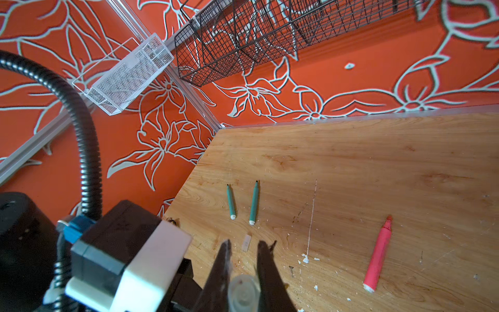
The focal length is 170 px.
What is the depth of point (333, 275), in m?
0.308
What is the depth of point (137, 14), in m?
0.609
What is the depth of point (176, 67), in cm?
72.8
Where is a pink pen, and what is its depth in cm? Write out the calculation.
Position in the image: (378, 254)
Edges: (368, 291), (389, 215)
Span in the image = sqrt((389 - 368)^2 + (291 - 215)^2) = 79 px
Real span ≈ 12.4 cm
Distance from the camera = focal length * real span / span in the image = 170 * 12.4 / 79 = 26.7 cm
